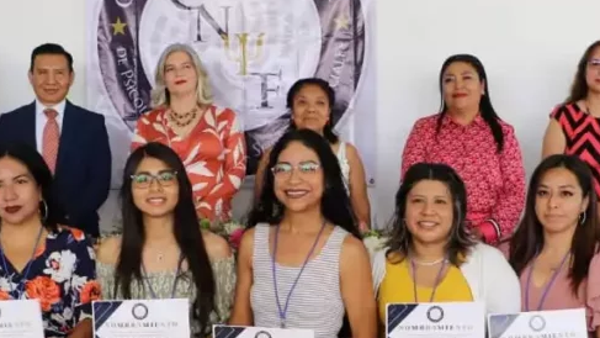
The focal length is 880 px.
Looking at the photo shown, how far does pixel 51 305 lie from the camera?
2.96 m

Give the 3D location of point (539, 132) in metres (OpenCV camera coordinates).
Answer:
(1.24, -0.19, 4.58)

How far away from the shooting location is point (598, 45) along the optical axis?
3987 mm

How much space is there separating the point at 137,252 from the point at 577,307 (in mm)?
1442

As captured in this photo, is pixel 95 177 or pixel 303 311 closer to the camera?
pixel 303 311

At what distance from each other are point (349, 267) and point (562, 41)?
7.44ft

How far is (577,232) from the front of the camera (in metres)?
2.87

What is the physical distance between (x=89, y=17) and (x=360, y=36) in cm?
143

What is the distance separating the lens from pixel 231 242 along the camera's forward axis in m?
3.29

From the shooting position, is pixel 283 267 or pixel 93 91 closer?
pixel 283 267

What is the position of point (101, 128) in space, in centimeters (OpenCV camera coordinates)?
(-94, -19, 417)

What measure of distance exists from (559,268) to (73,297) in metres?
1.63

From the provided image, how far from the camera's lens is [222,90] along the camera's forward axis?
4.64 meters

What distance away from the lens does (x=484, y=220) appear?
12.5 feet

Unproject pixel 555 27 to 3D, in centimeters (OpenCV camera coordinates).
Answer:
(131, -72, 453)

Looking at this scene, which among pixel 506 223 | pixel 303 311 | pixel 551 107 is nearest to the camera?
pixel 303 311

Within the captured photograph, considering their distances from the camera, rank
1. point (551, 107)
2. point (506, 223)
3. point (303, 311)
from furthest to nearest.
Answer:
point (551, 107)
point (506, 223)
point (303, 311)

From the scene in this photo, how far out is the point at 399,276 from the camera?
2882 mm

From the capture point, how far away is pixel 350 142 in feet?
15.1

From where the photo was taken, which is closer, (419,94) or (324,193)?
(324,193)

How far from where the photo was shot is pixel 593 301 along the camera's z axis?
279 centimetres

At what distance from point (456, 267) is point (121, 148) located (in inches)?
95.1

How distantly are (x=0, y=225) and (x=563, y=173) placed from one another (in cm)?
193
